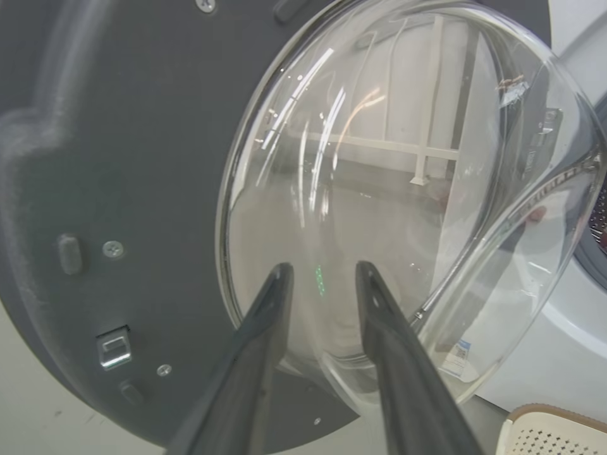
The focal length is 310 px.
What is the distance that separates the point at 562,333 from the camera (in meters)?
0.40

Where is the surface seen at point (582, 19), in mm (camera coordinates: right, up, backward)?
(271, 202, -266)

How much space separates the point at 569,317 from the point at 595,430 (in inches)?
6.15

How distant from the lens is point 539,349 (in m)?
0.43

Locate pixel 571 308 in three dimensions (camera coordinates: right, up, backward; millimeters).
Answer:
(365, -112, -394)

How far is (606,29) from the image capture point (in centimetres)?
26.7

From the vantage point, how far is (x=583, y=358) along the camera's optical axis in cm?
39.3

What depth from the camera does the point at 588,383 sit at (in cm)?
40.0

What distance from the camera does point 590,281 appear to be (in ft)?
1.21

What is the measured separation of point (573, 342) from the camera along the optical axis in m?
0.39

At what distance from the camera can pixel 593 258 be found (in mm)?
366

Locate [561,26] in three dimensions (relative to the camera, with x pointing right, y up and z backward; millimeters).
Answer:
(259, 203, -280)

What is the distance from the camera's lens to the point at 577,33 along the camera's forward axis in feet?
0.90
